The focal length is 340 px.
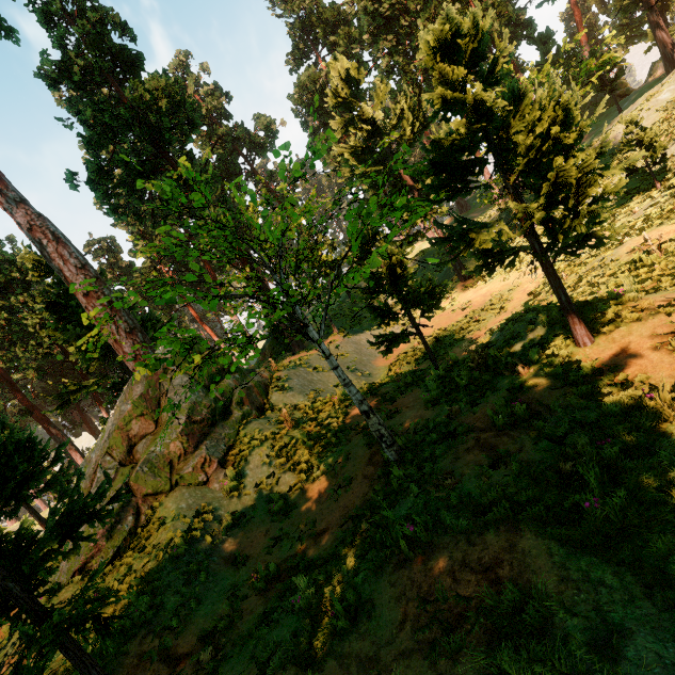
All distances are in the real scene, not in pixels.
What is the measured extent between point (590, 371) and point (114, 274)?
60.0 metres

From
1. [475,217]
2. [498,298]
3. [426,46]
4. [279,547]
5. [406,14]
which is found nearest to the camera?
[426,46]

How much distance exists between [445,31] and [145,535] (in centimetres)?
1239

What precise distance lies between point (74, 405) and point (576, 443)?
63549mm

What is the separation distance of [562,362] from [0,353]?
3740cm

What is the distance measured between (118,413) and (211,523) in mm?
5581

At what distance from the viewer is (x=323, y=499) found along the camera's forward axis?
8.35m

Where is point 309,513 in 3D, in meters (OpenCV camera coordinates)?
(-0.65, 4.20, 8.15)

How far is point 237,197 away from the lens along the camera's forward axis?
16.2ft

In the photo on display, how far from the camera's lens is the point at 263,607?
19.9 ft

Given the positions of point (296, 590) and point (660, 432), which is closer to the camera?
point (660, 432)

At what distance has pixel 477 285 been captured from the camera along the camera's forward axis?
21.8 m

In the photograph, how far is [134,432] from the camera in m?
11.6

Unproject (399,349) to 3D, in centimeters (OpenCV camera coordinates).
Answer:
(370, 71, 2031)

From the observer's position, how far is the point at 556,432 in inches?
209

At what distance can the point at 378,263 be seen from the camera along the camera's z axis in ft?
11.8

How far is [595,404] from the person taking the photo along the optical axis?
542cm

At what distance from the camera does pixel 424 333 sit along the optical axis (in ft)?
66.8

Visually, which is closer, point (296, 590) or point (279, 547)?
point (296, 590)

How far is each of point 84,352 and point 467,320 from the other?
71.2 feet

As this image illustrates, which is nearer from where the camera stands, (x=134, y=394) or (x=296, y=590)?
(x=296, y=590)

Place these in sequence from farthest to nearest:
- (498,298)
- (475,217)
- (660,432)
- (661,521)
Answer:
(475,217) > (498,298) > (660,432) > (661,521)

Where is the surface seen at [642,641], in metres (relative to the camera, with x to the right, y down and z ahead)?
(2.20, 2.19, 2.46)
